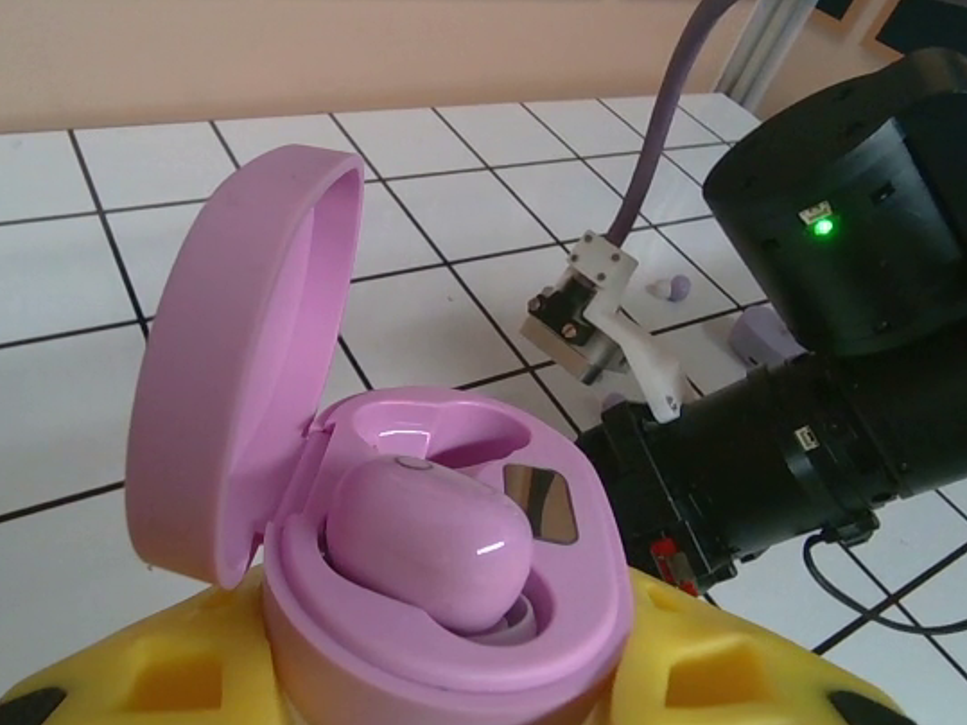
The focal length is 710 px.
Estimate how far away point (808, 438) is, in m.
0.222
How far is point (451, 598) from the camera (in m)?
0.065
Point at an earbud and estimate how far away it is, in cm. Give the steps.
Location: (418, 532)
Edges: (338, 492), (523, 584)
Span in the image = √((523 - 338)² + (584 - 492)²) = 207 px
True span ≈ 2.0 cm
Depth = focal length × true span / span in the image = 710 × 2.0 / 207 = 6.9 cm
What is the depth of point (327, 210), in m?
0.095
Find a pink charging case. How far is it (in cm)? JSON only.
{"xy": [496, 684], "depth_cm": 6.0}
